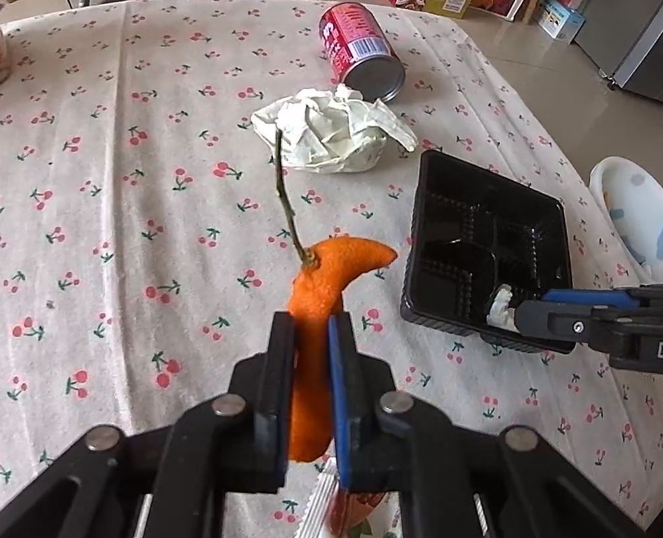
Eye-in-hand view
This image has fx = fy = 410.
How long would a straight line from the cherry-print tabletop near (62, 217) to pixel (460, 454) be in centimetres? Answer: 22.4 cm
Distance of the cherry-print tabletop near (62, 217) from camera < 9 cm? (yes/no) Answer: no
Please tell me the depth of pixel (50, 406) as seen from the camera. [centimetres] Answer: 15.2 cm
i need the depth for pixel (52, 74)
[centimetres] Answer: 23.3 cm
